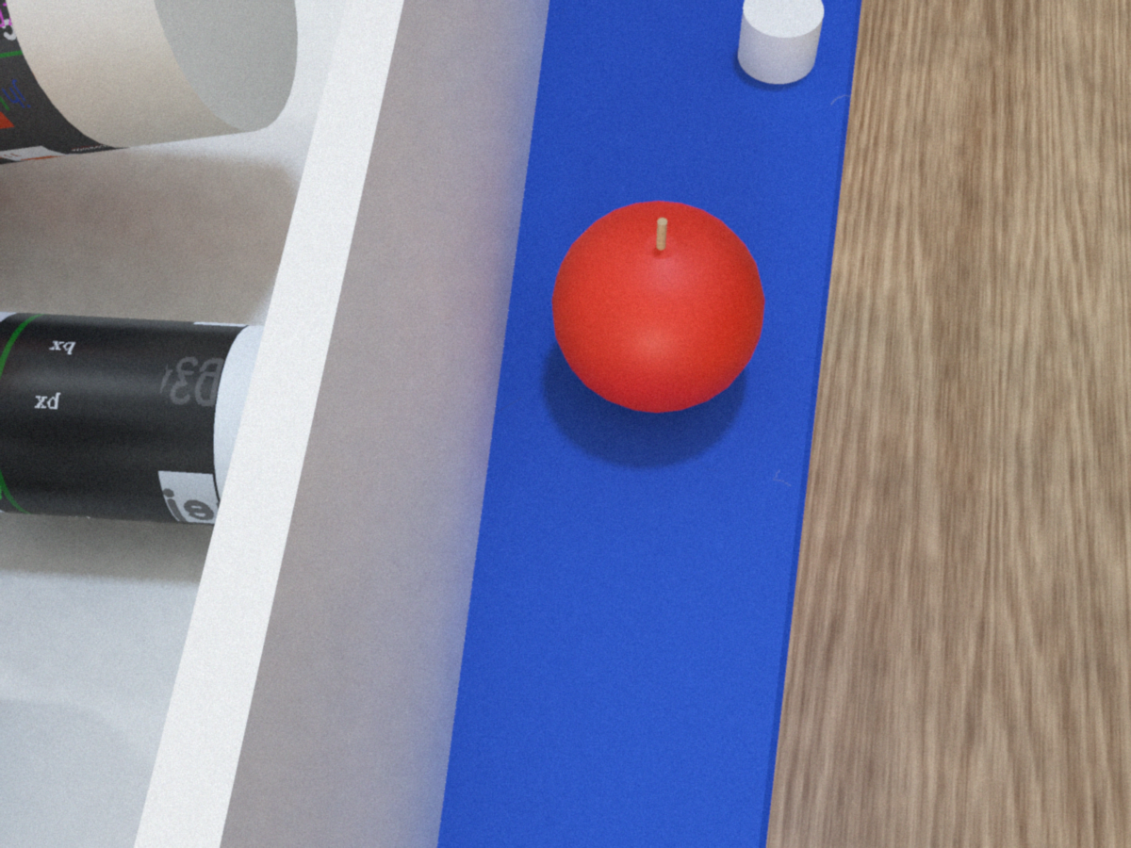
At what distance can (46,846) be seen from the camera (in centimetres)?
31.0

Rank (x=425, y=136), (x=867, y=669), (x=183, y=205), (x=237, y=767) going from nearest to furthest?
(x=237, y=767) → (x=425, y=136) → (x=183, y=205) → (x=867, y=669)

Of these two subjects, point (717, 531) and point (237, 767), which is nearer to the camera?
point (237, 767)

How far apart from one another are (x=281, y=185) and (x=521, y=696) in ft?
0.634

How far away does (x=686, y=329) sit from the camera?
0.329 metres

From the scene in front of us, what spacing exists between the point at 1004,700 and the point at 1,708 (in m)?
0.806

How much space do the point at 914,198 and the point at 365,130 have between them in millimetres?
1090

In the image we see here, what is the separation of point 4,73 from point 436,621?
6.96 inches

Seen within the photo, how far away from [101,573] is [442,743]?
0.111m

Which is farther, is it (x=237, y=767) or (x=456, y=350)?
(x=456, y=350)

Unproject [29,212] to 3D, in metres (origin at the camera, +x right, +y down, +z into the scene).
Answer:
(-0.177, -0.070, 0.414)

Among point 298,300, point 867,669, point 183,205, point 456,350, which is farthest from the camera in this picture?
point 867,669

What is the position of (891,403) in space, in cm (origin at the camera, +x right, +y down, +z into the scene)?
(28.4, -1.8, 109.6)

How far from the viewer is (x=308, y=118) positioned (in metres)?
0.432

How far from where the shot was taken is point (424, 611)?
273 millimetres

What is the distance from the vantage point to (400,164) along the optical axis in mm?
221

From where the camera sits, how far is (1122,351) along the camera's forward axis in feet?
3.662

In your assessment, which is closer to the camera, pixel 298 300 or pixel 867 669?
pixel 298 300

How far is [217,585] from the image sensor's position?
6.37 inches

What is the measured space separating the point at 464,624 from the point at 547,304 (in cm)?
10.9

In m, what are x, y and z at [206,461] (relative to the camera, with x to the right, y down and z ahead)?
(-0.089, 0.009, 0.312)

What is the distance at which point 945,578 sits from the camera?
3.320ft

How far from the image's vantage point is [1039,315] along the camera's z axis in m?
1.139
